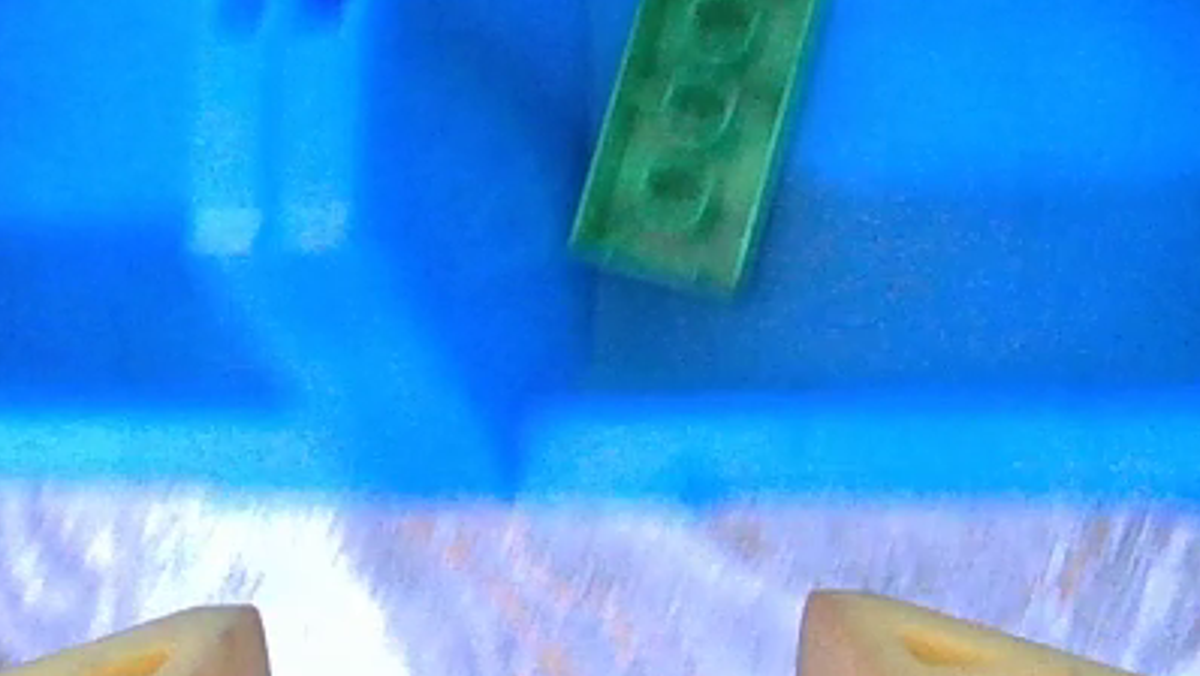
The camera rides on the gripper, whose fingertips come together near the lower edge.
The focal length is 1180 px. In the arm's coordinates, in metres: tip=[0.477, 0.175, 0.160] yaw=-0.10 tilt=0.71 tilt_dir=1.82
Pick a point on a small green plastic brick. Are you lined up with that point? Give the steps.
Small green plastic brick: pixel (676, 194)
Spot straight below the gripper: (742, 544)
Error right in the picture ~ -0.005 m
Error up in the picture ~ 0.063 m
Picture right, in the arm's axes = (cos(yaw), sin(yaw)) = (cos(-0.10), sin(-0.10)) = (0.995, -0.100)
Picture up, in the arm's axes = (-sin(yaw), cos(yaw)) = (0.100, 0.995)
Move = error right * picture right + error up * picture up = -0.005 * (0.995, -0.100) + 0.063 * (0.100, 0.995) = (0.001, 0.063) m
New position = tip + move = (0.477, 0.175) + (0.001, 0.063) = (0.478, 0.238) m
Length of the move = sqrt(0.001**2 + 0.063**2) = 0.063 m
Lined up (within 0.02 m)? 0.063 >= 0.02, so no
